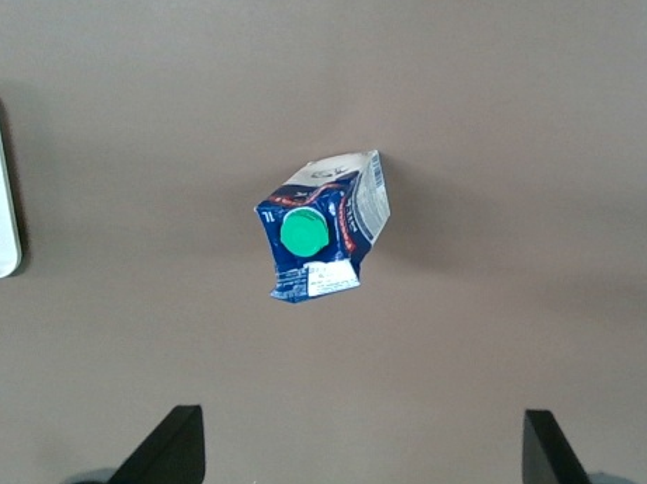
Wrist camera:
Q: The green cap less wide than 2 in? Return a boolean.
A: true
Q: Please tell me the depth of the green cap as seen from the camera. (Unit: inches) Just the number.
A: 14.9
